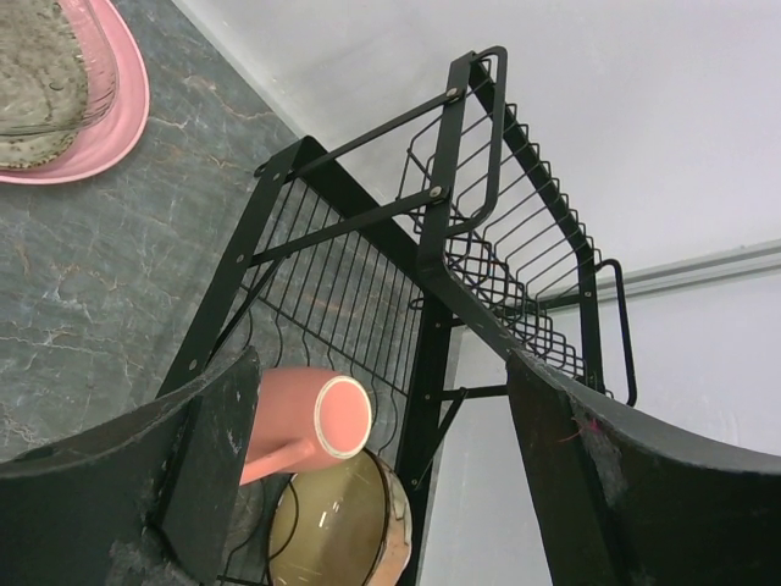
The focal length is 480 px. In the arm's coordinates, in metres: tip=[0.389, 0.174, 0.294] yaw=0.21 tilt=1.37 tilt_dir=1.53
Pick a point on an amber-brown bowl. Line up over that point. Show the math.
Amber-brown bowl: at (342, 531)
Spot straight below the gripper: (66, 429)
Error right in the image ~ 0.200 m
Error up in the image ~ -0.070 m
Image right, in the arm's axes = (cos(yaw), sin(yaw)) = (cos(0.21), sin(0.21)) = (0.978, 0.208)
Image up, in the arm's axes = (-sin(yaw), cos(yaw)) = (-0.208, 0.978)
Move = error right * image right + error up * image up = 0.200 * (0.978, 0.208) + (-0.070) * (-0.208, 0.978) = (0.210, -0.027) m
New position = tip + move = (0.389, 0.174) + (0.210, -0.027) = (0.599, 0.147) m
Length of the move = sqrt(0.210**2 + (-0.027)**2) = 0.212 m
Lined up before the move (within 0.02 m)? 0.212 >= 0.02, so no
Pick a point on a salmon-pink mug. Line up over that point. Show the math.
Salmon-pink mug: at (299, 427)
Spot straight below the gripper: (66, 429)
Error right in the image ~ 0.102 m
Error up in the image ~ 0.001 m
Image right, in the arm's axes = (cos(yaw), sin(yaw)) = (cos(0.21), sin(0.21)) = (0.978, 0.208)
Image up, in the arm's axes = (-sin(yaw), cos(yaw)) = (-0.208, 0.978)
Move = error right * image right + error up * image up = 0.102 * (0.978, 0.208) + 0.001 * (-0.208, 0.978) = (0.100, 0.022) m
New position = tip + move = (0.389, 0.174) + (0.100, 0.022) = (0.489, 0.196) m
Length of the move = sqrt(0.100**2 + 0.022**2) = 0.102 m
Lined up before the move (within 0.02 m)? 0.102 >= 0.02, so no
